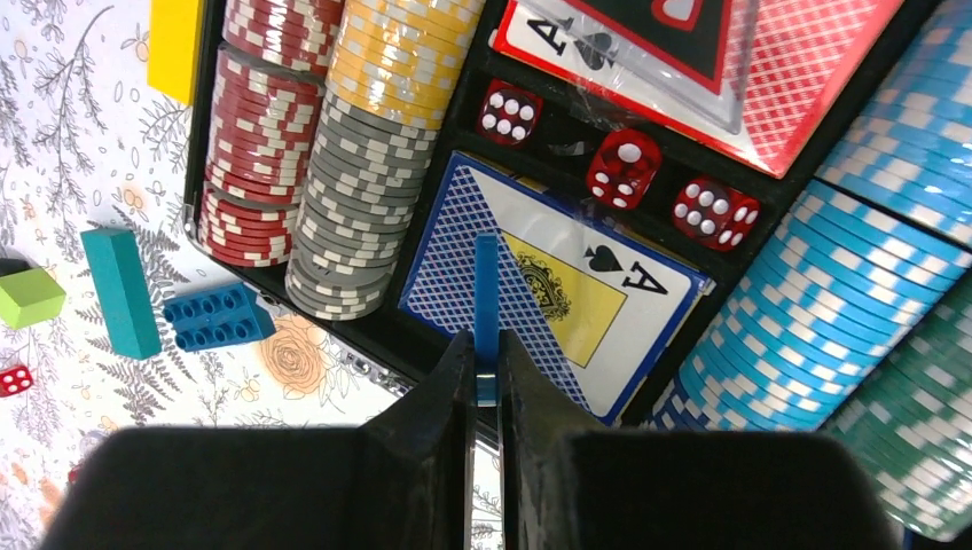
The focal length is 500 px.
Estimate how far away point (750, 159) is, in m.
0.134
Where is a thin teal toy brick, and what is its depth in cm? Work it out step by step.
Position in the image: (112, 260)
Opposite edges: (105, 228), (142, 358)
Size in the image = sqrt((142 - 105)^2 + (358 - 228)^2) = 135 px
True size ≈ 7.7 cm
Depth = focal length * true size / size in the image = 500 * 7.7 / 135 = 28.5 cm
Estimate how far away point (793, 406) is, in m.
0.131
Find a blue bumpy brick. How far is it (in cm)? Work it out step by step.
Position in the image: (217, 317)
Opposite edges: (211, 289), (224, 344)
Size in the image = sqrt((224 - 211)^2 + (344 - 289)^2) = 57 px
True size ≈ 3.0 cm
Depth = focal length * true size / size in the image = 500 * 3.0 / 57 = 26.3 cm
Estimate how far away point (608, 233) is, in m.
0.153
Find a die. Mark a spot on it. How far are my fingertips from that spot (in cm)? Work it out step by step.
Where the fingertips would meet: at (488, 341), depth ≈ 14.9 cm
Die: at (626, 163), depth ≈ 14.9 cm
Ahead = object depth - fingertip depth = 14.9 - 14.9 = 0.0 cm
Right of the fingertips ≈ 4.2 cm
Down from the fingertips ≈ -5.4 cm
Distance = sqrt(ahead^2 + right^2 + down^2) = sqrt(0.0^2 + 4.2^2 + (-5.4)^2) = 6.8 cm
